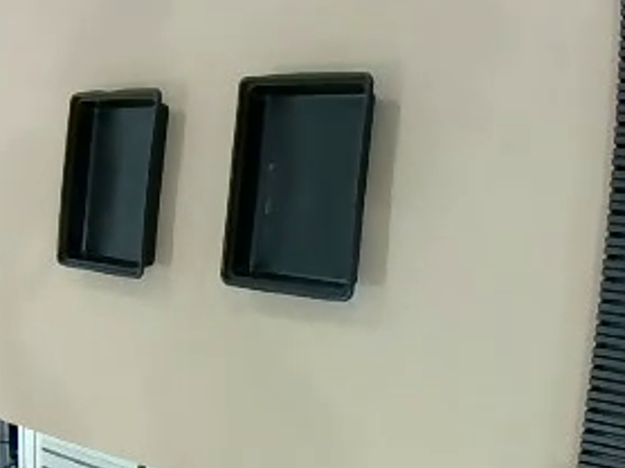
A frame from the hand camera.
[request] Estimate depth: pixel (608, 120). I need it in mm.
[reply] 567 millimeters.
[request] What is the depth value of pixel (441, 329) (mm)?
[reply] 638 millimeters.
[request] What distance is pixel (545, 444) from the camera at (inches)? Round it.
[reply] 23 inches.
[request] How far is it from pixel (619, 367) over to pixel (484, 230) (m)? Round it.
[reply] 0.15 meters.
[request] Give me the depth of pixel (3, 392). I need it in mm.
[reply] 979 millimeters.
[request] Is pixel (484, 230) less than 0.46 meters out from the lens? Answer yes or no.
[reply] No.
